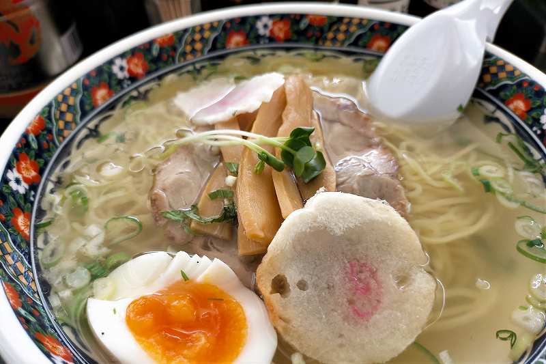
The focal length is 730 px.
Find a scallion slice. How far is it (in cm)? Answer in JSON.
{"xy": [122, 229], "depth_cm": 23.9}
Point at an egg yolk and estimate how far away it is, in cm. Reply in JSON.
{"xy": [188, 324], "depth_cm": 20.1}
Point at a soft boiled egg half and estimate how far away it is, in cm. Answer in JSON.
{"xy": [179, 313], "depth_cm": 20.1}
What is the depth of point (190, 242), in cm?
23.0
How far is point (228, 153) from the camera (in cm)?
24.2
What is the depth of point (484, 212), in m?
0.243
